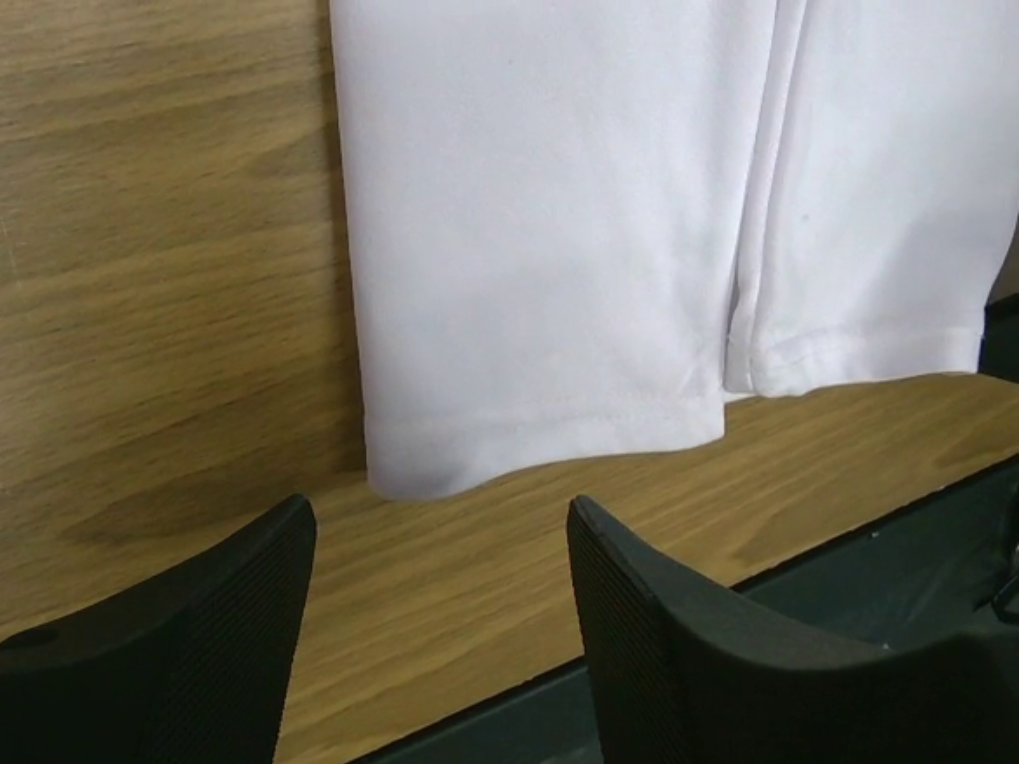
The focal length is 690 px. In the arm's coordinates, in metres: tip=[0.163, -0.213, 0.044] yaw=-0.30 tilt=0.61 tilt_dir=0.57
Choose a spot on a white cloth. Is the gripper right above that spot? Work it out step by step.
White cloth: pixel (583, 182)
Going straight down, the gripper lands at: (398, 465)
Gap right in the image ~ 0.052 m
Gap up in the image ~ 0.064 m
Image right, in the arm's axes = (cos(yaw), sin(yaw)) = (cos(-0.30), sin(-0.30)) = (0.955, -0.296)
Image up, in the arm's axes = (-sin(yaw), cos(yaw)) = (0.296, 0.955)
Move = gap right * image right + gap up * image up = 0.052 * (0.955, -0.296) + 0.064 * (0.296, 0.955) = (0.069, 0.046) m
Target = tip + move = (0.163, -0.213) + (0.069, 0.046) = (0.232, -0.167) m
Distance to move = sqrt(0.069**2 + 0.046**2) = 0.083 m
Lined up (within 0.02 m)? 0.083 >= 0.02, so no
